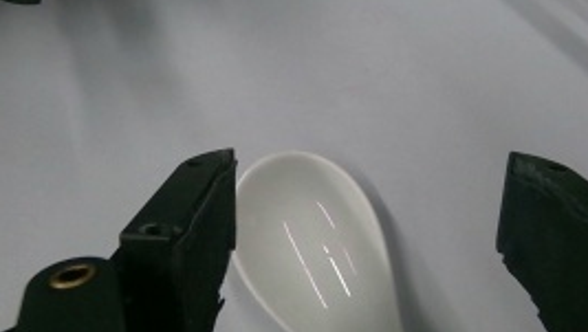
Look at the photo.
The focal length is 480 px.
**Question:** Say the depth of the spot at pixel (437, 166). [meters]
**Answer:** 0.156 meters

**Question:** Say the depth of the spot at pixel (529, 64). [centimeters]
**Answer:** 16.8 centimeters

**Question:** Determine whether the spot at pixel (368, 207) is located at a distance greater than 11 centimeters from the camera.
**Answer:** Yep

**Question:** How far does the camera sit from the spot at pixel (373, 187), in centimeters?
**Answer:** 15.8 centimeters

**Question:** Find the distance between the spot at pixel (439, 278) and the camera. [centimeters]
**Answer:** 13.8 centimeters

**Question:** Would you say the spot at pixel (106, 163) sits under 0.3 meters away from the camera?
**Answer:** Yep

